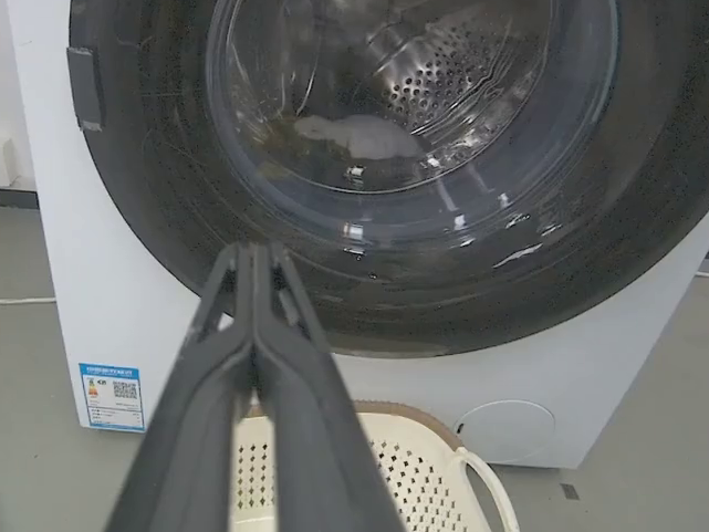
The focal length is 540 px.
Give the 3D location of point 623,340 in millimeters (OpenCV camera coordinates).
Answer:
(262, 72, 589)

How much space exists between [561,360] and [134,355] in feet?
1.465

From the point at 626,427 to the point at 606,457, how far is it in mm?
71

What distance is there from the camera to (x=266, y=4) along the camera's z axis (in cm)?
39.7

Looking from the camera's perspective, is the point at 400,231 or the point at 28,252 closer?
the point at 400,231

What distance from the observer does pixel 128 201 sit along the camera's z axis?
0.422 meters

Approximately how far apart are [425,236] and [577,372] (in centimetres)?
24.0

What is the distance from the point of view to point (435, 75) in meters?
0.451

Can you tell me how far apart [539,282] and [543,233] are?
4.3cm

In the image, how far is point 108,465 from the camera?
24.83 inches

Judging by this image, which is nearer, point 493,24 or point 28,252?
point 493,24

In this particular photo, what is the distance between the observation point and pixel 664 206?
0.445 meters

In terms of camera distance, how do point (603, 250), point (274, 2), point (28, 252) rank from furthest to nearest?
point (28, 252), point (603, 250), point (274, 2)

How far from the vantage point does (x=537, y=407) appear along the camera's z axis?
25.28 inches

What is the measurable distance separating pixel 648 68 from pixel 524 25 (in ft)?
0.296

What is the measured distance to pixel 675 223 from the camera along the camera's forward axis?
45.3cm

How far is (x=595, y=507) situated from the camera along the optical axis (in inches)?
28.20

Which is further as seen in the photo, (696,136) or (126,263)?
(126,263)

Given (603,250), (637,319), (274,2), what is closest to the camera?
(274,2)

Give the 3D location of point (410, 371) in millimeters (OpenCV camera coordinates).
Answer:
(56, 111, 599)

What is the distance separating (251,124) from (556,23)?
250 millimetres

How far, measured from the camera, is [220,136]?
441 mm

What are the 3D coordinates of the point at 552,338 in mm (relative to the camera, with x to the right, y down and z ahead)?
(192, 72, 581)
